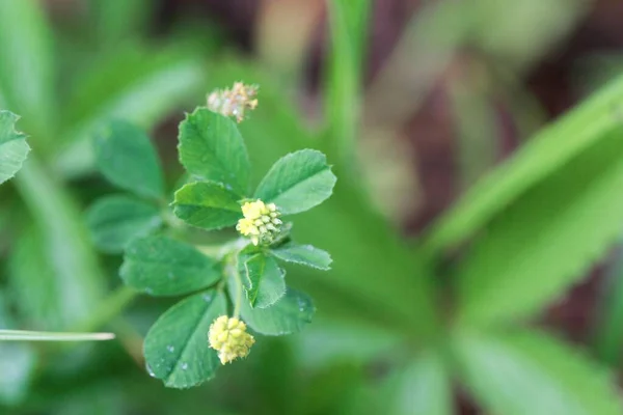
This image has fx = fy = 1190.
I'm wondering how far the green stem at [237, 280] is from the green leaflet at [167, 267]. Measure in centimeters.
The direct distance between the green leaflet at [167, 267] and the green stem at [237, 280] works out to 1.2 centimeters.

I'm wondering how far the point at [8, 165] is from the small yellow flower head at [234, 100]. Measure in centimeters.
The direct distance between the small yellow flower head at [234, 100] and the point at [8, 165] works out to 2.6 centimeters.

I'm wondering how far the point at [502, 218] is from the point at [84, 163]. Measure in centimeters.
The direct distance between the point at [84, 163] and the point at [502, 218] works out to 7.0 centimeters.

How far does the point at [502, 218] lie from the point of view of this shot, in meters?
The point at [502, 218] is at a depth of 0.199 meters.

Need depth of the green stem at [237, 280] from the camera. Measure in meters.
Looking through the camera, the green stem at [237, 280] is about 0.133 meters away.

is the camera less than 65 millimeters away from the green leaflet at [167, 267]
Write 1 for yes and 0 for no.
0

